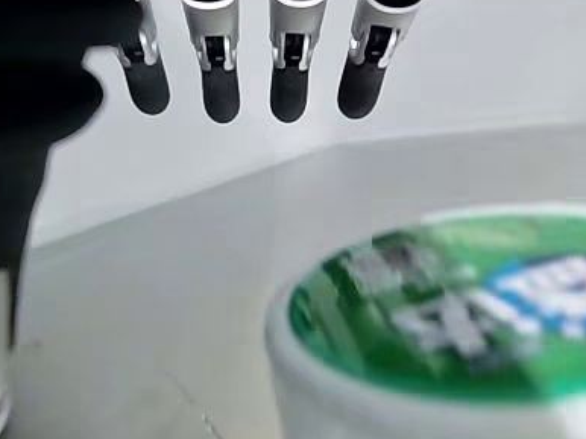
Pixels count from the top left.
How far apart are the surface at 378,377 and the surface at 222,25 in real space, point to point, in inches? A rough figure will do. Around 4 in.
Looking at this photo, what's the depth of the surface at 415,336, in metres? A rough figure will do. Around 0.15 m.
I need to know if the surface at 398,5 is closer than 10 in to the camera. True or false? True.
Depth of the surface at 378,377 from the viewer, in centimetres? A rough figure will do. Around 13 cm.
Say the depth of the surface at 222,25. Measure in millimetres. Around 147 mm.
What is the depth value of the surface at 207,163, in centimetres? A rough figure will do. Around 61 cm.
